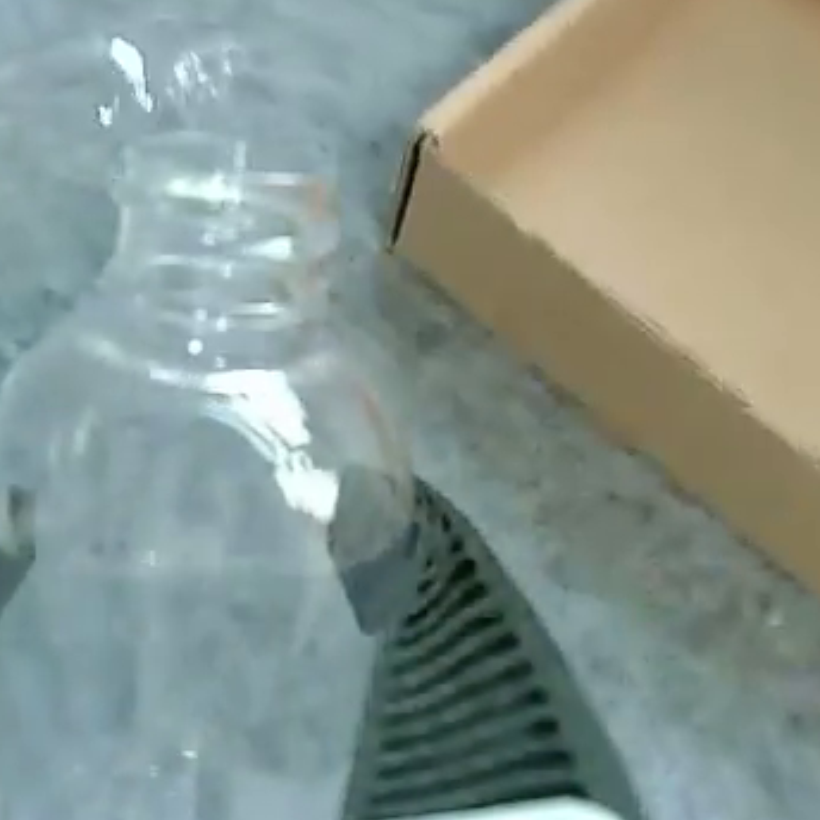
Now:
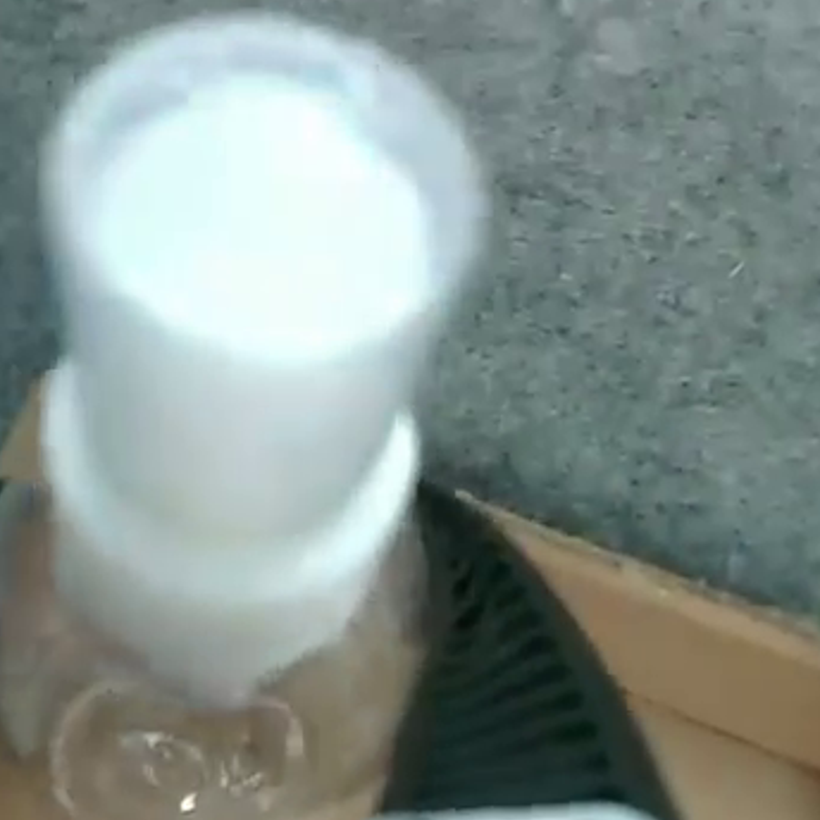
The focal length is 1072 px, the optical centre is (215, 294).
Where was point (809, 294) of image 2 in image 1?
out of view
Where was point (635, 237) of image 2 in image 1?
out of view
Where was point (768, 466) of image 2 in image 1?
out of view
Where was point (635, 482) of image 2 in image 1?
out of view
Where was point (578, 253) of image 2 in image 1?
out of view
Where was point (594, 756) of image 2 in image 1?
on the gripper
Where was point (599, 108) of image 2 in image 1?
out of view
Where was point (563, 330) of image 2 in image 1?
out of view
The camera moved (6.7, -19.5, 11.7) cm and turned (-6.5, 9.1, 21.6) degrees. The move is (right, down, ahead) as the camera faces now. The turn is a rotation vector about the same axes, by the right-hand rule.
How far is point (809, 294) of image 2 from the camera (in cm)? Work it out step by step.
Same point in image 1: out of view, so can't triangulate
Depth by eye ≈ 19.3 cm
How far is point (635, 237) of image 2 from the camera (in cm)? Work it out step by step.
Same point in image 1: out of view, so can't triangulate
Depth by eye ≈ 19.9 cm
